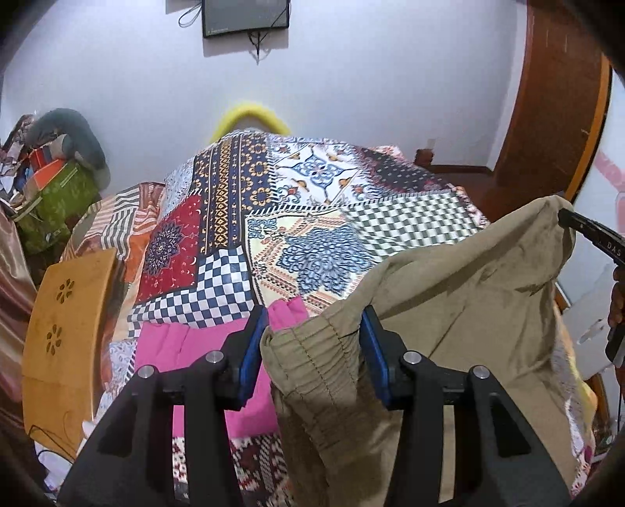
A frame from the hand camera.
What's the z-distance of the spot at pixel (357, 144) from the camera, in centimetres? 138.5
Check: the spot at pixel (390, 246) nearer than 30 centimeters to camera? Reply YES or NO. NO
Please determine how far apart the spot at pixel (189, 293) and the spot at pixel (390, 246) are. Use centimetres. 31.3
For the spot at pixel (429, 146) and the spot at pixel (463, 379), how much farther from the camera is the first, in centimetres? 145.8
In this picture, how far from the camera is the spot at pixel (220, 391), in centimetres? 6.3
Depth to the spot at pixel (383, 88), please. Use centimetres. 112.9
Estimate how far the spot at pixel (383, 88) lies from the spot at pixel (463, 379) in the physical scene. Use centimetres. 150.2
Distance, the spot at pixel (357, 144) to the spot at pixel (220, 391), in centimetres? 153.4
